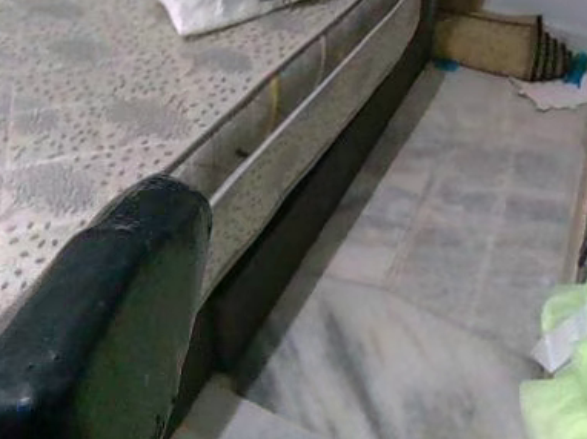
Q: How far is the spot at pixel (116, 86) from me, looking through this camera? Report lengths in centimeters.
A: 78.7 centimeters.
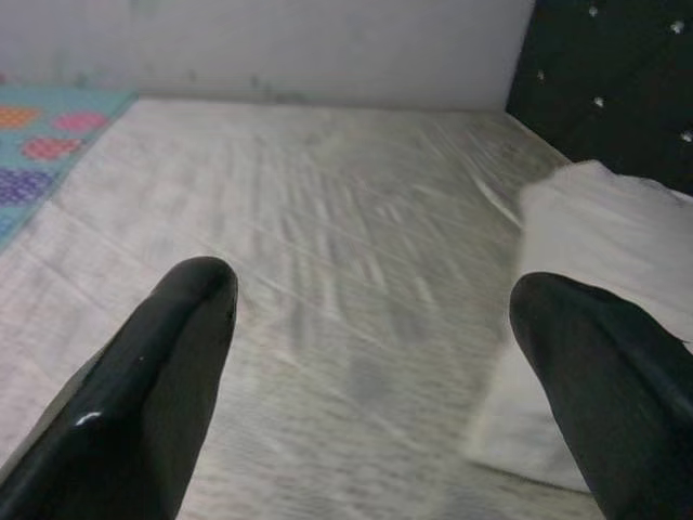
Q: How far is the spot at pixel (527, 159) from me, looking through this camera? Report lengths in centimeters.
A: 113.5 centimeters.
